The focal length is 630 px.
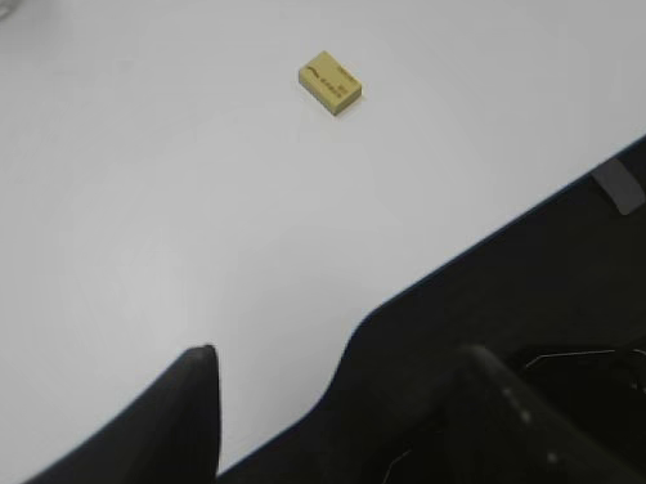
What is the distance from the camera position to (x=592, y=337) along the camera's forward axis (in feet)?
3.342

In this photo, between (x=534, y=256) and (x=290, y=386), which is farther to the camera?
(x=534, y=256)

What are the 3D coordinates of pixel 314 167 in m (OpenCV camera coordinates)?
(-0.005, -0.040, 0.341)

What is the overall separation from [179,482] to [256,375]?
0.212m

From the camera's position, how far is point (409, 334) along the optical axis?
3.326ft

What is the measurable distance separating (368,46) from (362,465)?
73.1 centimetres

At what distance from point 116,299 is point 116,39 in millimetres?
155

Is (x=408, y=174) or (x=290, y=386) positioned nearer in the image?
(x=290, y=386)

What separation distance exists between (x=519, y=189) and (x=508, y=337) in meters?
0.725

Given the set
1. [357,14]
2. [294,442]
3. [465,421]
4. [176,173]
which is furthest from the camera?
[294,442]

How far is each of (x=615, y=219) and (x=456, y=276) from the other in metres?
0.298

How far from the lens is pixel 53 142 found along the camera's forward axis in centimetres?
34.1

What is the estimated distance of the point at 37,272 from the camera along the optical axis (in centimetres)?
31.7

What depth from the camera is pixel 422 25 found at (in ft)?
1.225

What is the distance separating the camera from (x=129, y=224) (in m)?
0.327

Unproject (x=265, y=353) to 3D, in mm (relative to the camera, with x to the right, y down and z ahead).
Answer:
(-28, 54, 308)

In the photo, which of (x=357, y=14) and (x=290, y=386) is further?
(x=357, y=14)

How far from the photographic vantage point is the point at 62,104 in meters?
0.349

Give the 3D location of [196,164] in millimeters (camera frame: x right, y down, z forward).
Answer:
(-68, -42, 340)

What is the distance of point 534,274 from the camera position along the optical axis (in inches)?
41.38

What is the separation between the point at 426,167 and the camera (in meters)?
0.343

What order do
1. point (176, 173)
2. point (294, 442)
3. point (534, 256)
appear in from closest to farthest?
point (176, 173) → point (294, 442) → point (534, 256)

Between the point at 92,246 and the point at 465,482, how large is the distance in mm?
257
